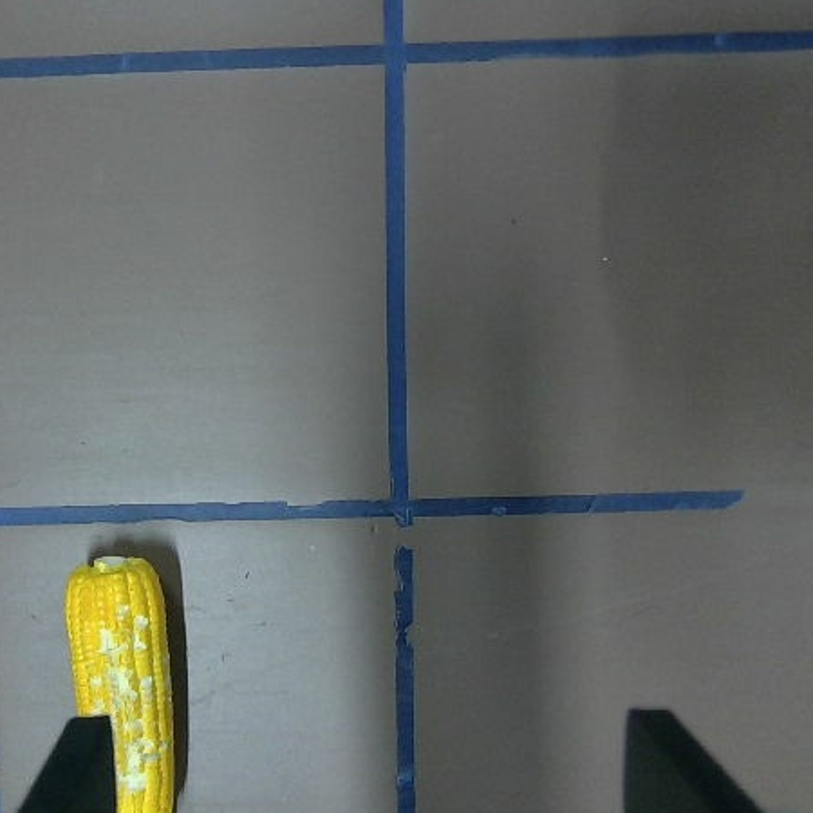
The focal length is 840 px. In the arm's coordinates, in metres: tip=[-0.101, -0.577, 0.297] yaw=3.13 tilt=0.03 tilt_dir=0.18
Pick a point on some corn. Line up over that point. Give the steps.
Corn: at (114, 609)
Going straight down, the gripper lands at: (336, 477)
Gap right in the image ≈ -0.111 m
Gap up in the image ≈ -0.057 m
Image right, in the arm's axes = (cos(yaw), sin(yaw)) = (cos(3.13), sin(3.13)) = (-1.000, 0.012)
Image up, in the arm's axes = (-sin(yaw), cos(yaw)) = (-0.012, -1.000)
Move = gap right × image right + gap up × image up = -0.111 × (-1.000, 0.012) + (-0.057) × (-0.012, -1.000) = (0.112, 0.056) m
New position = tip + move = (-0.101, -0.577) + (0.112, 0.056) = (0.011, -0.521) m
Distance to move = √(0.112² + 0.056²) = 0.125 m
Lined up already (within 0.02 m)? 0.125 ≥ 0.02, so no
